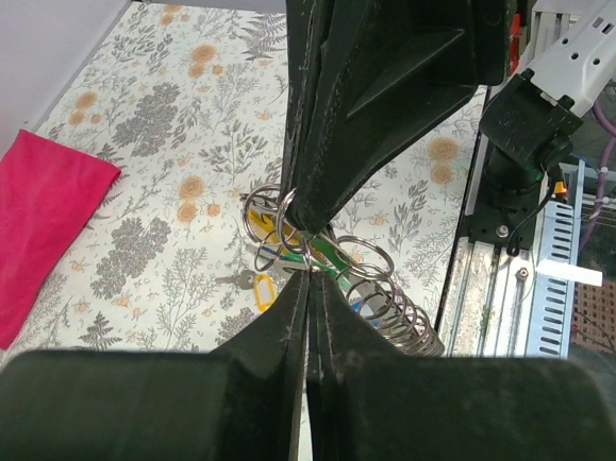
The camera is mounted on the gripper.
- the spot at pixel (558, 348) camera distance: 42.0 cm
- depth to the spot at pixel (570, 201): 49.0 cm
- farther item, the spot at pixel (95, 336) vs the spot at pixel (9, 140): the spot at pixel (9, 140)
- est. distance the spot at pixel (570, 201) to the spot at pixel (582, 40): 20.0 cm
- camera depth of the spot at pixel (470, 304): 45.8 cm
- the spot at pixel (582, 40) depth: 36.1 cm
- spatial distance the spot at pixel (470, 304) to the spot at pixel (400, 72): 38.8 cm
